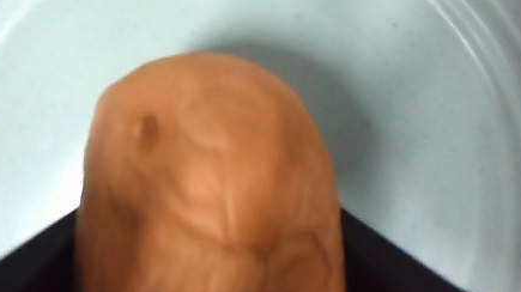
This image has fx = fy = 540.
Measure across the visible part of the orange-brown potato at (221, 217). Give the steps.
Physical size ~ 4.5 cm
Edge pixels: (78, 217), (338, 217)
Apparent size = 338 - 78 = 260 px
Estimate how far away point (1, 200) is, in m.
0.141
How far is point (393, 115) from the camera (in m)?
0.130
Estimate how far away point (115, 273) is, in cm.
8.4
